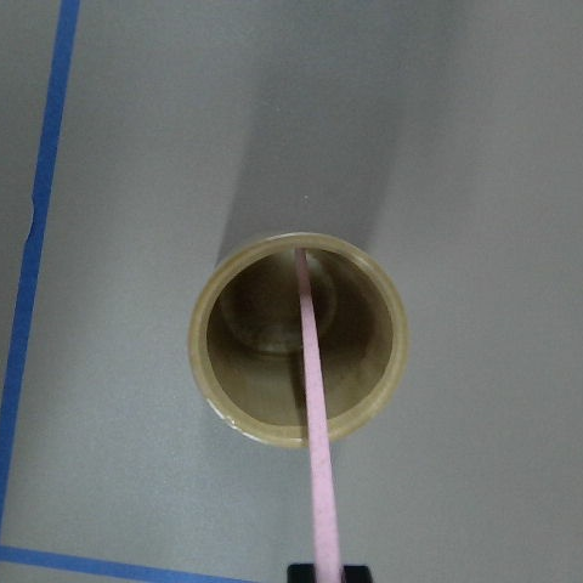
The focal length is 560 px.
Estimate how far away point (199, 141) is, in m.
0.322
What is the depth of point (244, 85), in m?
0.320
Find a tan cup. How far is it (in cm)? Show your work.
Position in the image: (210, 366)
Endpoints: (188, 340), (407, 340)
Apparent size = 407 - 188 = 219 px
Real size ≈ 8.6 cm
Distance from the camera = focal length * real size / apparent size = 560 * 8.6 / 219 = 22.0 cm
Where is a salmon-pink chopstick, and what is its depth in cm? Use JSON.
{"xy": [313, 402], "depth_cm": 19.8}
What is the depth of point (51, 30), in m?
0.310
